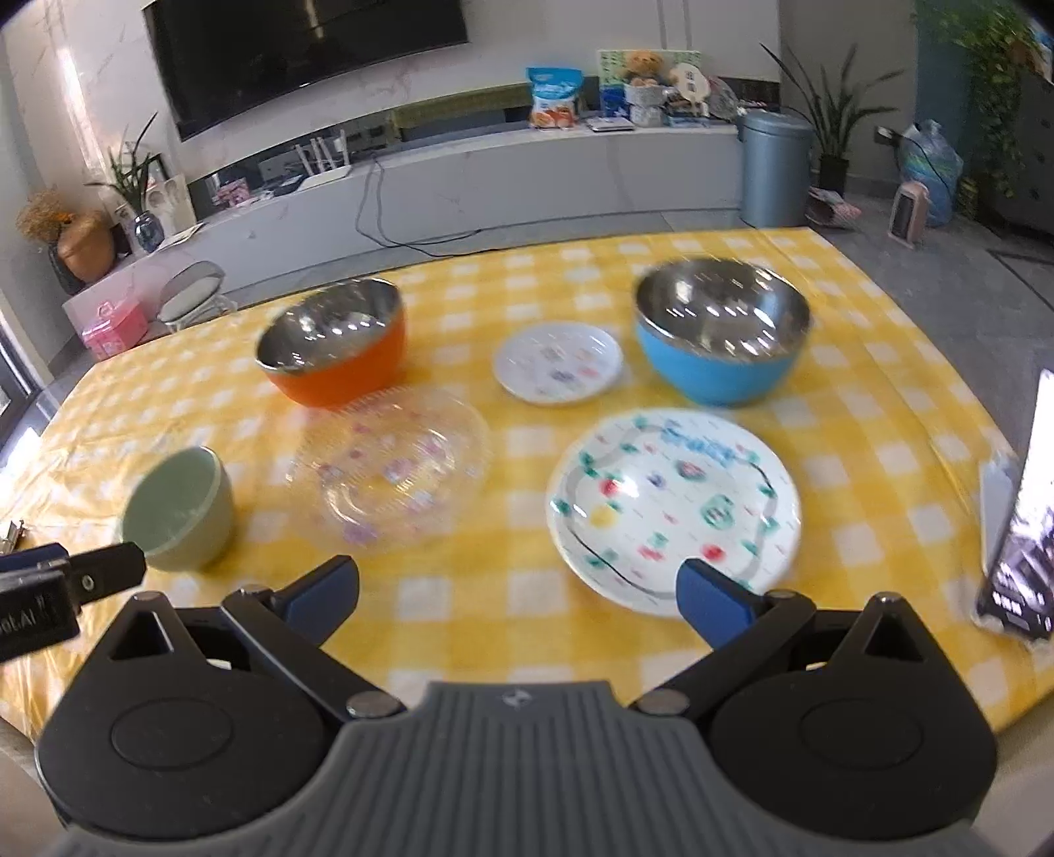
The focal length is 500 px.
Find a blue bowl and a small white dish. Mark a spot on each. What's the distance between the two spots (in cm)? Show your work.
Blue bowl: pixel (722, 328), depth ~ 33.4 cm
Small white dish: pixel (554, 361), depth ~ 38.7 cm
Offset in the image plane ~ 12.3 cm
Depth offset = 38.7 - 33.4 = 5.3 cm
Straight-line distance = sqrt(offset in the image plane**2 + depth offset**2) = sqrt(12.3**2 + 5.3**2) = 13.4 cm
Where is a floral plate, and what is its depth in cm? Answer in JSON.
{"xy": [657, 489], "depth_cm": 28.6}
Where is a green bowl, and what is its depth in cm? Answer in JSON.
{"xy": [177, 516], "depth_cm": 30.7}
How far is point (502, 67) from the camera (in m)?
1.392
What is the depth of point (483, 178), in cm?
149.1
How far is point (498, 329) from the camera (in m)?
0.436
